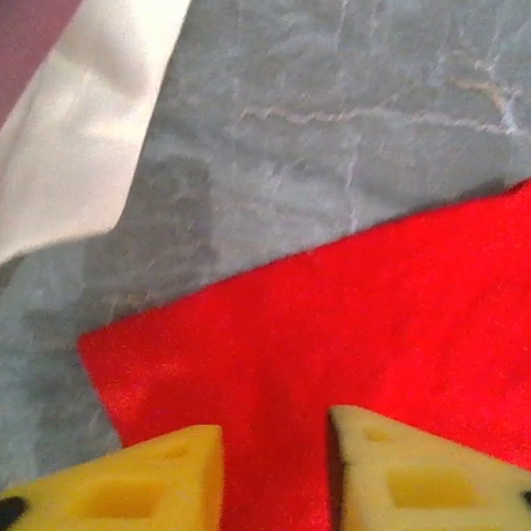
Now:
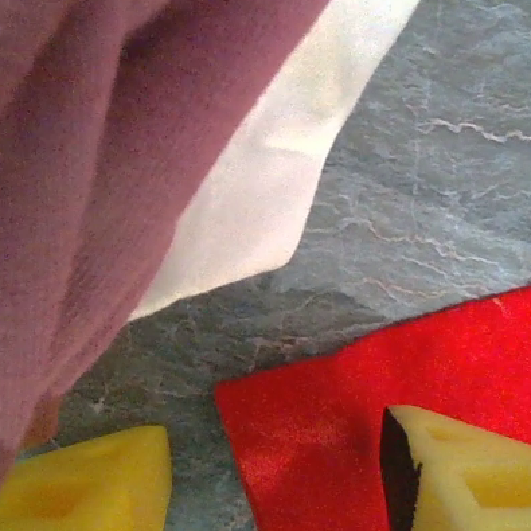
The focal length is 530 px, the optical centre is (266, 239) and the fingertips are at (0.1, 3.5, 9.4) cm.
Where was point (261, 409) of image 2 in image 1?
[119, 356]
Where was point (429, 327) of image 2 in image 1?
[258, 279]
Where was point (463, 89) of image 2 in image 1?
[266, 83]
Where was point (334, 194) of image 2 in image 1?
[164, 175]
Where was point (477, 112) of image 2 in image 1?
[281, 100]
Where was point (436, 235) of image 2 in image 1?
[256, 202]
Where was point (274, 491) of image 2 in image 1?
[135, 418]
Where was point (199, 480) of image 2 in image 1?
[74, 420]
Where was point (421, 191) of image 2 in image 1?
[240, 167]
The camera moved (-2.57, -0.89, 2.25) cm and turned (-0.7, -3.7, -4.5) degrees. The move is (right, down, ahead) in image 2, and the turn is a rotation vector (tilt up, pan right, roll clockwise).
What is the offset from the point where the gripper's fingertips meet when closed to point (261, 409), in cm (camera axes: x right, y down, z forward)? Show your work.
Same point in image 1: (119, 356)
Lens distortion: small
Without the rotation = (119, 356) rotated by (0.7, 3.7, 4.5) degrees = (147, 337)
Disparity in x = 147 − 261 = -114 px
Pixels from centre = 147 − 266 = -119 px
Depth = (focal length × move right − pixels from centre × move ahead) ÷ disparity = (530 × (-2.57) − (-119) × 2.25) ÷ (-114) = (-1362.1 − (-267.75)) ÷ (-114) = -1094.35 ÷ (-114) = 9.6 cm
Right of the camera = (x − centre x) × depth ÷ focal length = (261 − 266) × 9.6 ÷ 530 = -0.1 cm
Down from the camera = (y − centre y) × depth ÷ focal length = (409 − 239) × 9.6 ÷ 530 = 3.1 cm
Offset = (right, down, depth) − fingertips = (-0.1, 3.1, 9.6) − (0.1, 3.5, 9.4) = (-0.2, -0.4, 0.2) cm
Would closing now pinch that exact spot? yes
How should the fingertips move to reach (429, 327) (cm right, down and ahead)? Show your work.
Same point in image 1: (258, 279)
Lens distortion: small
Without the rotation = (258, 279) rotated by (0.7, 3.7, 4.5) degrees = (289, 273)
Disparity in x = 289 − 429 = -140 px
Pixels from centre = 289 − 266 = 23 px
Depth = (focal length × move right − pixels from centre × move ahead) ÷ disparity = (530 × (-2.57) − 23 × 2.25) ÷ (-140) = (-1362.1 − 51.75) ÷ (-140) = -1413.85 ÷ (-140) = 10.1 cm
Right of the camera = (x − centre x) × depth ÷ focal length = (429 − 266) × 10.1 ÷ 530 = 3.1 cm
Down from the camera = (y − centre y) × depth ÷ focal length = (327 − 239) × 10.1 ÷ 530 = 1.7 cm
Offset = (right, down, depth) − fingertips = (3.1, 1.7, 10.1) − (0.1, 3.5, 9.4) = (3.0, -1.8, 0.7) cm
Would closing now pinch that exact spot? maybe
